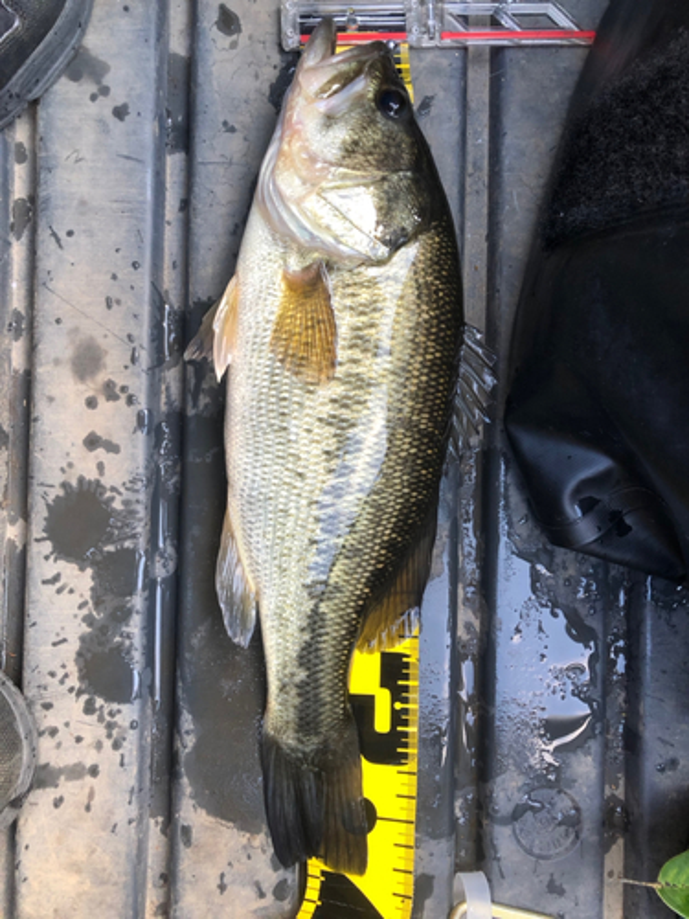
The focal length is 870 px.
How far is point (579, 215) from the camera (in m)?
0.504
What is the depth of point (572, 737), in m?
0.574
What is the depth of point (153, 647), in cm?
56.0
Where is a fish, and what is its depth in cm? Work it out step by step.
Pixel: (333, 423)
Edges: (304, 857), (362, 48)
Size in the image = sqrt((362 - 304)**2 + (857 - 48)**2) = 811 px
Physical size ~ 45.0 cm
Distance = focal length * physical size / size in the image = 870 * 45.0 / 811 = 48.3 cm
